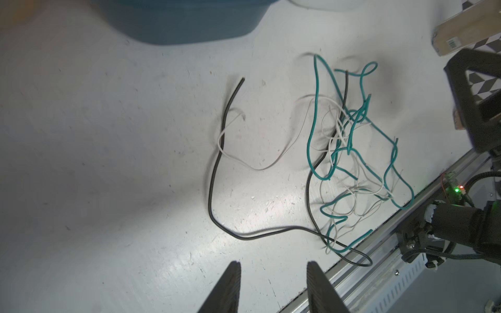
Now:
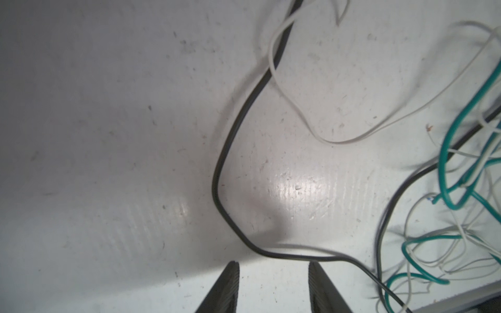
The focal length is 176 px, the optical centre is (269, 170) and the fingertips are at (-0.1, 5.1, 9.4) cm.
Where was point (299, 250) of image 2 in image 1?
[266, 230]
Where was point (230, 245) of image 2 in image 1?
[227, 241]
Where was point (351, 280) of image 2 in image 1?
[304, 240]
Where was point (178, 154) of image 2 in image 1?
[188, 202]
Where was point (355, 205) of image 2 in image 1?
[287, 196]
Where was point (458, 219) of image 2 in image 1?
[351, 182]
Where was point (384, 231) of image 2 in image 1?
[309, 204]
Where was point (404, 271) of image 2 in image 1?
[333, 224]
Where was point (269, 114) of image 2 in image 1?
[226, 168]
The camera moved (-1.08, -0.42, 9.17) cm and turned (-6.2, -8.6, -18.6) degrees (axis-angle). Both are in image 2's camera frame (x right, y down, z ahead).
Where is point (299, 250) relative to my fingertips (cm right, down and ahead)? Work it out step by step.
Match in image 1: (266, 230)
Lens distortion: small
Corrected for the turn = (266, 230) rotated by (6.2, 8.6, 18.6) degrees = (276, 210)
Disparity in y = 210 - 250 = -40 px
Pixels from centre = 210 - 170 = 40 px
Depth = (focal length * move down - pixels from centre * move ahead) / disparity = (176 * (-0.42) - 40 * 9.17) / (-40) = (-73.92 - 366.8) / (-40) = -440.72 / (-40) = 11.0 cm
Right of the camera ≈ 1.9 cm
Down from the camera ≈ 4.6 cm
From the fingertips = (right, down, depth) - fingertips = (1.9, 4.6, 11.0) - (-0.1, 5.1, 9.4) = (2.0, -0.5, 1.6) cm
Between the fingers? no
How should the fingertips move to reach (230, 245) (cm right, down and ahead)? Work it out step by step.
Match in image 1: (227, 241)
Lens distortion: small
Corrected for the turn = (227, 241) rotated by (6.2, 8.6, 18.6) degrees = (239, 206)
Disparity in y = 206 - 245 = -39 px
Pixels from centre = 206 - 170 = 36 px
Depth = (focal length * move down - pixels from centre * move ahead) / disparity = (176 * (-0.42) - 36 * 9.17) / (-39) = (-73.92 - 330.12) / (-39) = -404.04 / (-39) = 10.4 cm
Right of the camera ≈ -2.3 cm
Down from the camera ≈ 4.2 cm
From the fingertips = (right, down, depth) - fingertips = (-2.3, 4.2, 10.4) - (-0.1, 5.1, 9.4) = (-2.2, -0.9, 1.0) cm
Between the fingers? maybe
